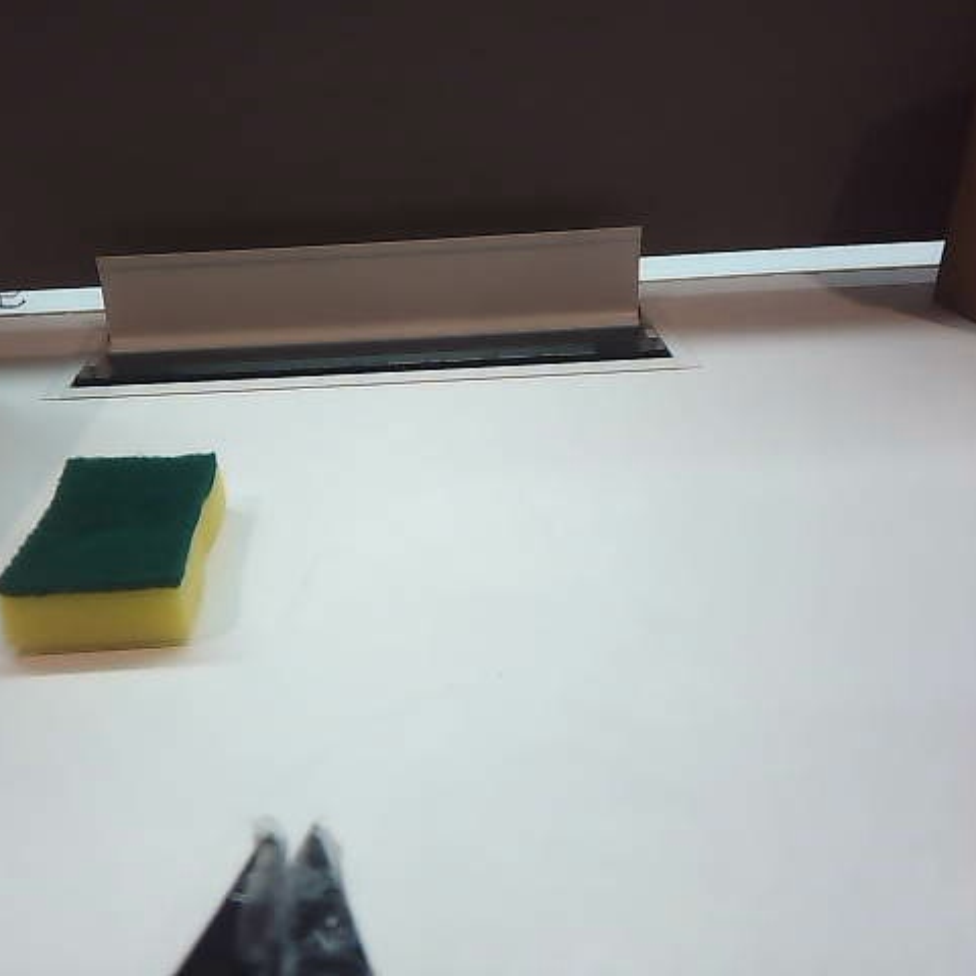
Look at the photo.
1. To put the sponge dead centre, is aiming the camera a bit more to the left the correct fix?
A) yes B) no
A
2. Turning the photo upside down by flipping it top to bottom, on which side would the sponge appear, left or right?
A) right B) left
B
